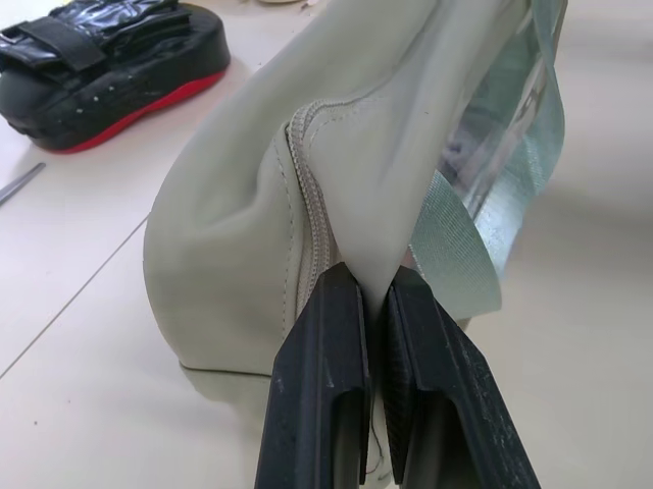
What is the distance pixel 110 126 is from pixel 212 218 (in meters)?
0.341

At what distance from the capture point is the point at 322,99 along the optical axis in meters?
0.108

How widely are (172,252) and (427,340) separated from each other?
0.063 m

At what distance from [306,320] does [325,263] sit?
30mm

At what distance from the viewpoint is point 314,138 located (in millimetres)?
95

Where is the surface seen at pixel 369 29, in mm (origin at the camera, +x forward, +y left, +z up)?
(113, -12, 62)

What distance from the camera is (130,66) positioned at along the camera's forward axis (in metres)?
0.360

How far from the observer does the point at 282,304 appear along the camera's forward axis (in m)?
0.107

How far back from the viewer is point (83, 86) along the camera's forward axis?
1.134ft

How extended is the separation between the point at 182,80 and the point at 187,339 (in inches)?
13.46

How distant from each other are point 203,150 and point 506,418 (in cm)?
9.3

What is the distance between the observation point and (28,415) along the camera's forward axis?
0.220 metres

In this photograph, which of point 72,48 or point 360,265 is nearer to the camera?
point 360,265

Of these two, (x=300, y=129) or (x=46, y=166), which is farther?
(x=46, y=166)

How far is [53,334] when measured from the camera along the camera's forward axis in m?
0.251

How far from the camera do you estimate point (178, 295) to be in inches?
4.18

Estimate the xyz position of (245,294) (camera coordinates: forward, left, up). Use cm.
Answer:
(10.6, 2.1, -1.3)

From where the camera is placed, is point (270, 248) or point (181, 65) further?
point (181, 65)

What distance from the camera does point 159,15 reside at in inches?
14.85

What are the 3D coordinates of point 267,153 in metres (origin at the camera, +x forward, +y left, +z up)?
(0.102, 0.015, 0.024)

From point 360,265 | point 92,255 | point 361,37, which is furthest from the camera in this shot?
point 92,255

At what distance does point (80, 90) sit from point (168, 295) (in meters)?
0.330

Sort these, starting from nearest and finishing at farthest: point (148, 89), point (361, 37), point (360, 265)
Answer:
point (360, 265), point (361, 37), point (148, 89)
